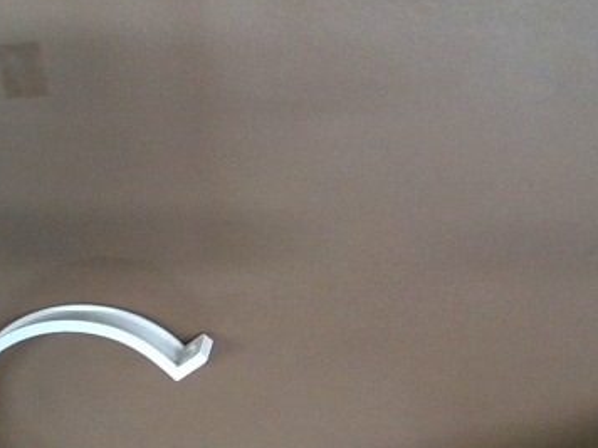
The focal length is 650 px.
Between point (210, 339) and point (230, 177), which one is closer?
point (230, 177)

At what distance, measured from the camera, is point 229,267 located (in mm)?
399

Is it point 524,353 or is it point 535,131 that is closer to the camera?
point 535,131

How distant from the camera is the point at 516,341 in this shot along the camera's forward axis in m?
0.426

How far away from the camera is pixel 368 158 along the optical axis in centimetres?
38.3

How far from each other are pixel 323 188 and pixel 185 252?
0.092m

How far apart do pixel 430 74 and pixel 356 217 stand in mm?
93

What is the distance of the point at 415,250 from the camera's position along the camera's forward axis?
403mm

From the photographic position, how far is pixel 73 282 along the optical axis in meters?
0.396

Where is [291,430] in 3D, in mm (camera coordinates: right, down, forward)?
(-5, 139, 437)

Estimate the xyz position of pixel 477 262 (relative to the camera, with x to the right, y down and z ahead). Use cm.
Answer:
(11.1, 2.4, 40.8)

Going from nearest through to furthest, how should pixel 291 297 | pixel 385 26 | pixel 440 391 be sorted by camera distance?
pixel 385 26 < pixel 291 297 < pixel 440 391

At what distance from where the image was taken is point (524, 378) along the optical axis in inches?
17.11

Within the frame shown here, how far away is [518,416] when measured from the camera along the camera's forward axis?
1.456 feet

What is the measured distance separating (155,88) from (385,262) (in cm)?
17.2

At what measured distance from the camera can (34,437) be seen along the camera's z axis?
1.404 ft

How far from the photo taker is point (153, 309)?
40.5 centimetres

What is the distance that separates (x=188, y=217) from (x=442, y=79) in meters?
0.167

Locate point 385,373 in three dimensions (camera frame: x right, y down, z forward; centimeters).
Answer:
(5.7, 9.8, 42.8)

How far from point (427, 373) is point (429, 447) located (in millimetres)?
58

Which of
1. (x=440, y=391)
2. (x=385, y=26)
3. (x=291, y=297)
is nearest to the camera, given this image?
(x=385, y=26)

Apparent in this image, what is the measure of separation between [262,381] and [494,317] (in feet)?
0.510
